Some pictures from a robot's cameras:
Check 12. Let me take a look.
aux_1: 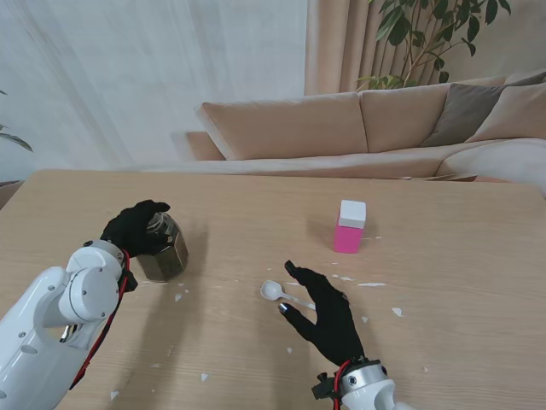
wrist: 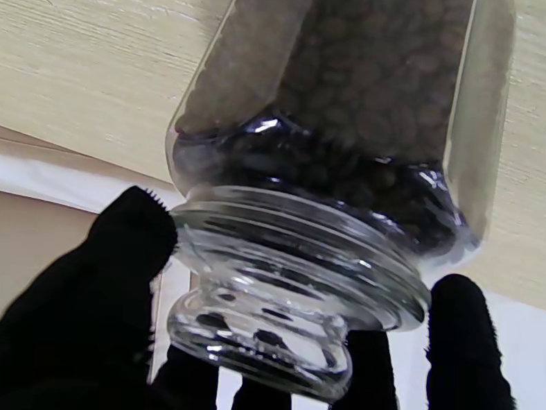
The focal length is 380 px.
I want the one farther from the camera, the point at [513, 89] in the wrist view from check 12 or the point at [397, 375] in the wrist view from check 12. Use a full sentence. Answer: Between the point at [513, 89] in the wrist view from check 12 and the point at [397, 375] in the wrist view from check 12, the greater distance from the camera belongs to the point at [397, 375] in the wrist view from check 12.
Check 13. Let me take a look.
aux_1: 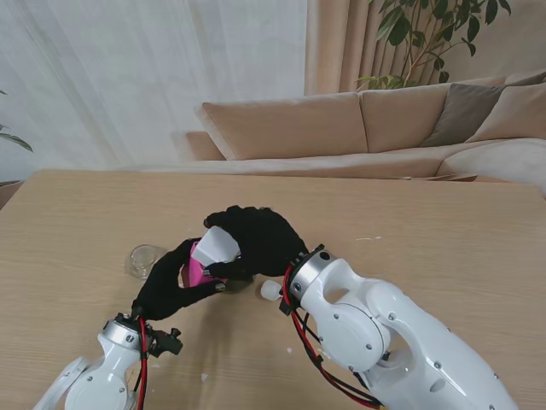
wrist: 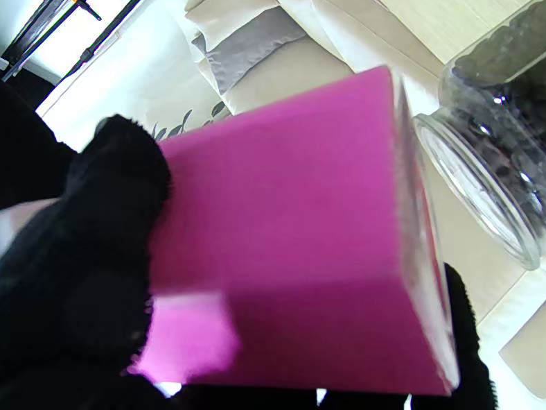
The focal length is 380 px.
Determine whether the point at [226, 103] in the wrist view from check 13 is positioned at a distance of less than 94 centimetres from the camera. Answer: Yes.
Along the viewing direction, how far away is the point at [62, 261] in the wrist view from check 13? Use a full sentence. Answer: The camera sees the point at [62, 261] in the wrist view from check 13 at a depth of 5.9 centimetres.
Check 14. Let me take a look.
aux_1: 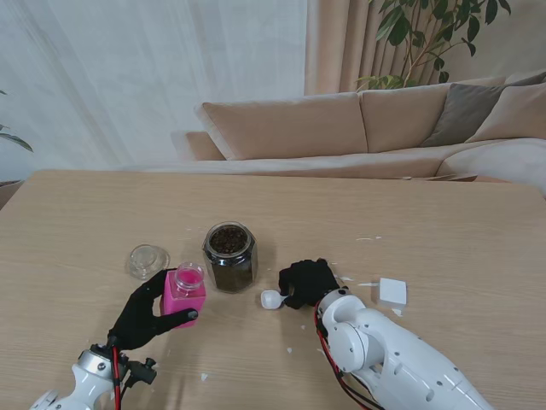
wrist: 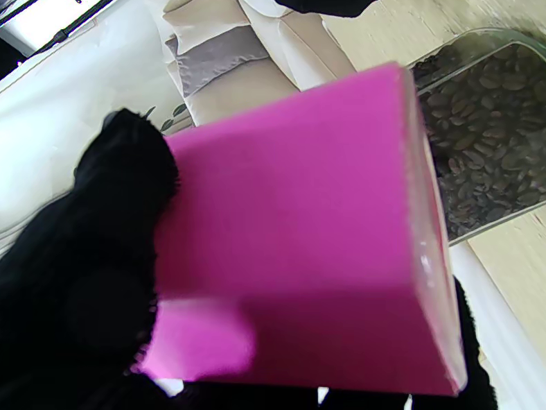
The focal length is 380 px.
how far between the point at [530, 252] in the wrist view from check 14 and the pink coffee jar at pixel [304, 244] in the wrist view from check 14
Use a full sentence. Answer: Going straight from the point at [530, 252] in the wrist view from check 14 to the pink coffee jar at pixel [304, 244] in the wrist view from check 14 covers 36.4 centimetres.
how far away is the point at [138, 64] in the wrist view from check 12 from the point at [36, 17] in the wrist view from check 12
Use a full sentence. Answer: From the point at [36, 17] in the wrist view from check 12 to the point at [138, 64] in the wrist view from check 12 it is 8.1 centimetres.
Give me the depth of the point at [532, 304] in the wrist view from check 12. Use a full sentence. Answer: From where the picture was taken, the point at [532, 304] in the wrist view from check 12 is about 47.5 centimetres away.
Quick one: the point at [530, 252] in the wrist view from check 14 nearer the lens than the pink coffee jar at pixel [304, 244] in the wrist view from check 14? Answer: No.
